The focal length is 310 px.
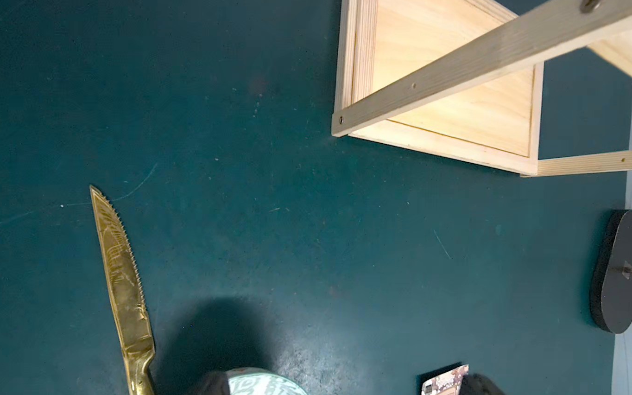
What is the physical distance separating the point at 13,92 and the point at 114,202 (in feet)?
0.262

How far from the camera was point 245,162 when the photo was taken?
0.873 ft

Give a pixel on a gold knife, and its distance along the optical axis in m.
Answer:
(122, 284), 0.229 m

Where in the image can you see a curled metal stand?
(620, 275)

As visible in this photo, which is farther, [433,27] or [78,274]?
[433,27]

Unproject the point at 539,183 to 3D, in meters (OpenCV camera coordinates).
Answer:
(0.334, -0.019, 0.435)

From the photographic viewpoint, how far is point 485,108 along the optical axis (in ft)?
1.171

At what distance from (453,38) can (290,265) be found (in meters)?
0.285

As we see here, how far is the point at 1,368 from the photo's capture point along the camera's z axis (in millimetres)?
205

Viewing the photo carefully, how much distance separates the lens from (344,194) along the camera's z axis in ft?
0.988

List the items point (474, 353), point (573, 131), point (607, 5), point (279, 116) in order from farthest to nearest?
point (573, 131) > point (474, 353) > point (279, 116) > point (607, 5)

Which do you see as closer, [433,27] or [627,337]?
[433,27]

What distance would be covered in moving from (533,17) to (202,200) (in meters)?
0.230

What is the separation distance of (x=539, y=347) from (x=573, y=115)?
0.350 m

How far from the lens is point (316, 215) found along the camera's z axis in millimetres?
289

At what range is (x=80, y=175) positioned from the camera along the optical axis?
8.81 inches

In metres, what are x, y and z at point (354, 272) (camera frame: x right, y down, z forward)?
(0.040, 0.070, 0.304)

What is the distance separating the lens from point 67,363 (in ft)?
0.713

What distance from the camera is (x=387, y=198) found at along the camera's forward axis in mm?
322
